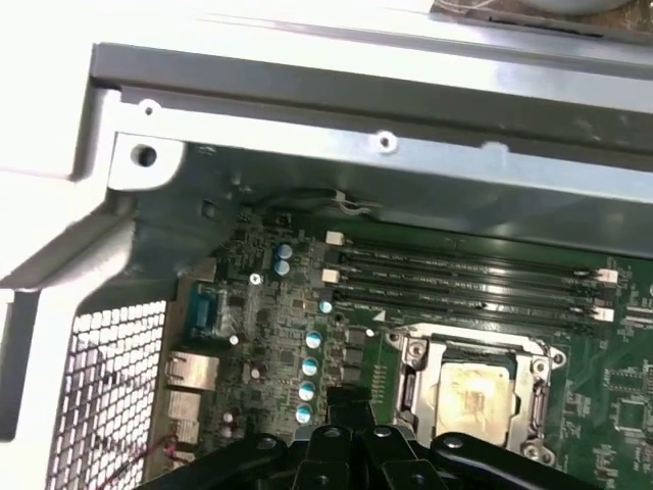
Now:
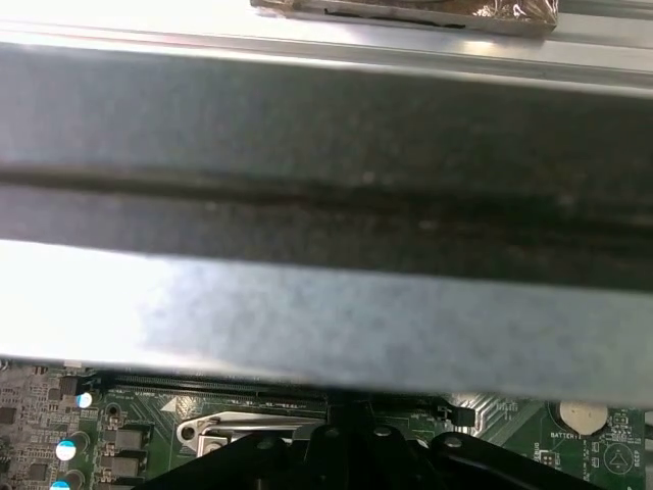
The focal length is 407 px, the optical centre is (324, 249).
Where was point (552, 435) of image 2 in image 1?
out of view
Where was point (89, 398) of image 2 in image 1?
[328, 306]
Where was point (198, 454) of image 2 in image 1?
[403, 352]
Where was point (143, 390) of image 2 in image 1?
[360, 303]
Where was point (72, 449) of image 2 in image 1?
[318, 341]
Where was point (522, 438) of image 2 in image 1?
[635, 354]
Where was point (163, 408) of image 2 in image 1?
[375, 318]
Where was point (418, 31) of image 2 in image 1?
[563, 38]
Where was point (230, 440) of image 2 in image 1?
[428, 341]
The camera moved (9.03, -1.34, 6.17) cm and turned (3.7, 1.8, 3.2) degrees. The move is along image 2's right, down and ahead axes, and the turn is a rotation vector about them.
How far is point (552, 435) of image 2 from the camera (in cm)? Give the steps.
Same point in image 1: out of view, so can't triangulate
Depth ≈ 16.7 cm
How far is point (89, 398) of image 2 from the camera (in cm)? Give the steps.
Same point in image 1: (328, 306)
Lens distortion: small
With the camera's turn undone = (328, 306) rotated by (-3.7, -1.8, -3.2) degrees = (319, 333)
Disparity in x = 319 − 89 = 230 px
Pixels from centre = 319 − 324 = -5 px
Depth = (focal length × move right − pixels from centre × move ahead) / disparity = (407 × 9.03 − (-5) × 6.17) / 230 = (3675.21 − (-30.85)) / 230 = 3706.06 / 230 = 16.1 cm
